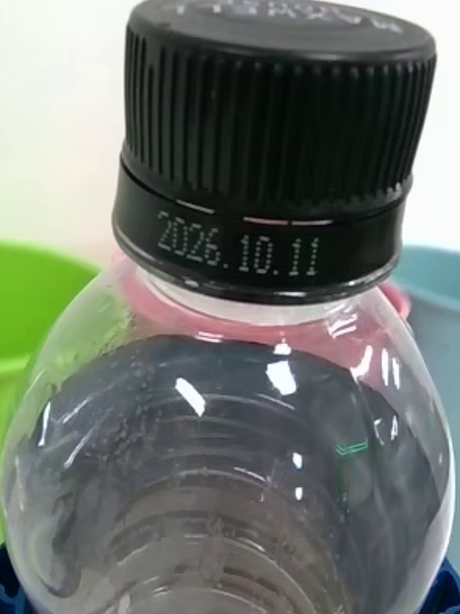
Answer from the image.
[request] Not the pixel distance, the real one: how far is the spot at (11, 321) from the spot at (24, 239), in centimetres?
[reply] Around 6 centimetres, point to point.
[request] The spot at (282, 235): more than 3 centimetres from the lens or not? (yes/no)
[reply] yes
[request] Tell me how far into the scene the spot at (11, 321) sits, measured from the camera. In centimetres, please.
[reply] Roughly 33 centimetres.
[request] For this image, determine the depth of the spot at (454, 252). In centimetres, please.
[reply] Around 48 centimetres.
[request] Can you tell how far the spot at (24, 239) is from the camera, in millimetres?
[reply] About 363 millimetres from the camera.
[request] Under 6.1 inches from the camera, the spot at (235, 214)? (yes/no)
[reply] yes
